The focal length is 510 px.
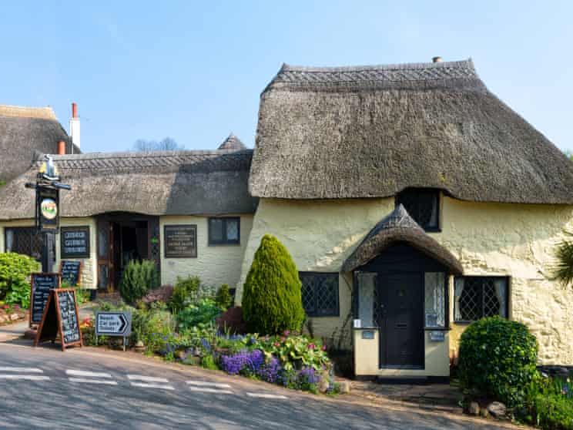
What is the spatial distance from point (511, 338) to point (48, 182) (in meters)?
10.2

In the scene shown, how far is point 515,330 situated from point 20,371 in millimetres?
8659

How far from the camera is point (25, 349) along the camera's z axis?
10121mm

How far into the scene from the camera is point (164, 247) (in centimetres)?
1539

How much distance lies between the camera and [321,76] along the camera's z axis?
15372 mm

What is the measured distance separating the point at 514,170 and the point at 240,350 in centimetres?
790

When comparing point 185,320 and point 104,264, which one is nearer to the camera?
point 185,320

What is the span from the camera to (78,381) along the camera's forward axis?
8283 millimetres

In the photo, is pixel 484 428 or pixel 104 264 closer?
pixel 484 428

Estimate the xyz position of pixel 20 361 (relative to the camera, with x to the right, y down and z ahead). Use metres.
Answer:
(-4.67, 2.57, 9.10)

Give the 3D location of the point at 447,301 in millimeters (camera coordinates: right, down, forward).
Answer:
(3587, 1935, 11274)

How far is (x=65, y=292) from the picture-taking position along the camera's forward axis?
1049 cm

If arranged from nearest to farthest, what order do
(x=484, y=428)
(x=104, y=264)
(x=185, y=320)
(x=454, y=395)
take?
(x=484, y=428), (x=454, y=395), (x=185, y=320), (x=104, y=264)

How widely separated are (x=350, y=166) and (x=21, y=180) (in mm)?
11218

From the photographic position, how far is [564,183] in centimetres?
1220

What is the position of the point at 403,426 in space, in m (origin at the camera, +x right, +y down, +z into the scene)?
(1.88, 3.41, 8.17)

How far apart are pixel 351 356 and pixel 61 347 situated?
6.27m

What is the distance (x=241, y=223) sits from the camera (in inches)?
597

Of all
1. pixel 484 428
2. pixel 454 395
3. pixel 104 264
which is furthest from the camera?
pixel 104 264

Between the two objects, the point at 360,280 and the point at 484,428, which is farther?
the point at 360,280

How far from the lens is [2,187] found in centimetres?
1728

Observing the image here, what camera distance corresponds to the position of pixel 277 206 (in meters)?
13.2

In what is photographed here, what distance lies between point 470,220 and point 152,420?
8858mm
